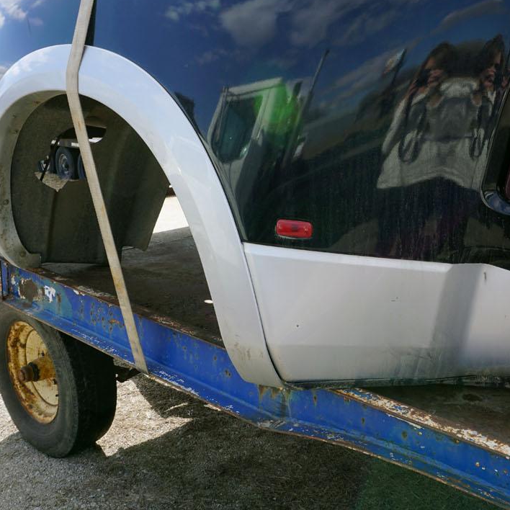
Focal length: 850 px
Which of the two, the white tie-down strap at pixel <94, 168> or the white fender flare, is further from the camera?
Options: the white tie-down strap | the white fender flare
the white tie-down strap

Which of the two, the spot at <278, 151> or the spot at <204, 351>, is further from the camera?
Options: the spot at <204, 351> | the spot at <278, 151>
the spot at <204, 351>

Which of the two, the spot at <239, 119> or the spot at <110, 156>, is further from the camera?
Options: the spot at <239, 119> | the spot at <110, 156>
the spot at <110, 156>

